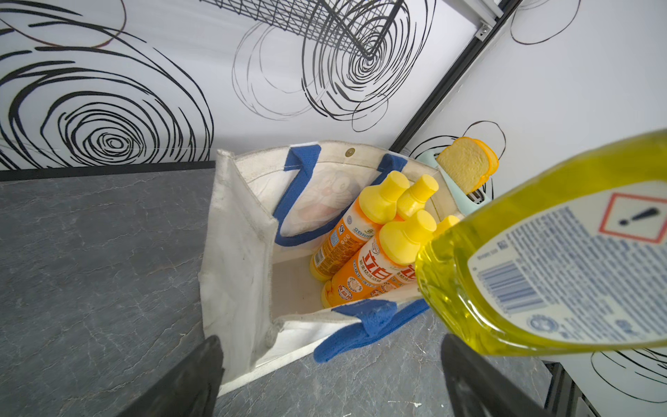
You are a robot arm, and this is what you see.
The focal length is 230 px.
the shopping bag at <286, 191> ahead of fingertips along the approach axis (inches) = 7.1
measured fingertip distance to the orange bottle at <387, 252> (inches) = 7.5
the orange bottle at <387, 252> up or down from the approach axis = down
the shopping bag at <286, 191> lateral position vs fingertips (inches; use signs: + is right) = -2.0
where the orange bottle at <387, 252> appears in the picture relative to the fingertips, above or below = above
